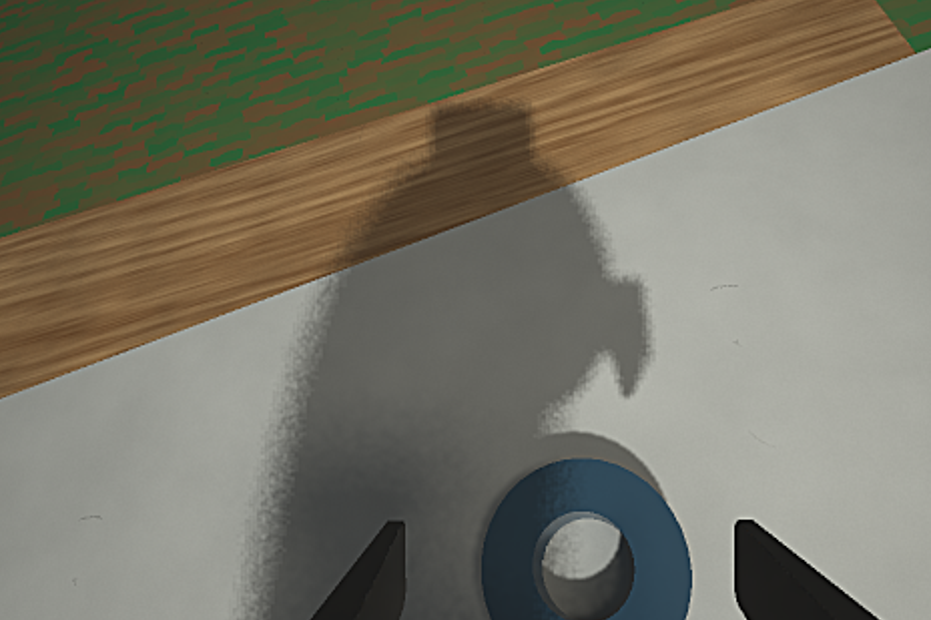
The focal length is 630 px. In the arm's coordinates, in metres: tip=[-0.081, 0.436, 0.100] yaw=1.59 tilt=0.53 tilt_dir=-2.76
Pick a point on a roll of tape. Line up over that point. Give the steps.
Roll of tape: pixel (524, 584)
Where the gripper would land: (610, 580)
Offset right in the image ≈ -0.025 m
Offset up in the image ≈ -0.002 m
Image right, in the arm's axes = (cos(yaw), sin(yaw)) = (cos(1.59), sin(1.59)) = (-0.019, 1.000)
Image up, in the arm's axes = (-sin(yaw), cos(yaw)) = (-1.000, -0.019)
Move = offset right × image right + offset up × image up = -0.025 × (-0.019, 1.000) + (-0.002) × (-1.000, -0.019) = (0.002, -0.025) m
Target = tip + move = (-0.081, 0.436) + (0.002, -0.025) = (-0.079, 0.411) m
Distance to move = √(0.002² + (-0.025)²) = 0.025 m
Lined up before the move (within 0.02 m)? 0.025 ≥ 0.02, so no
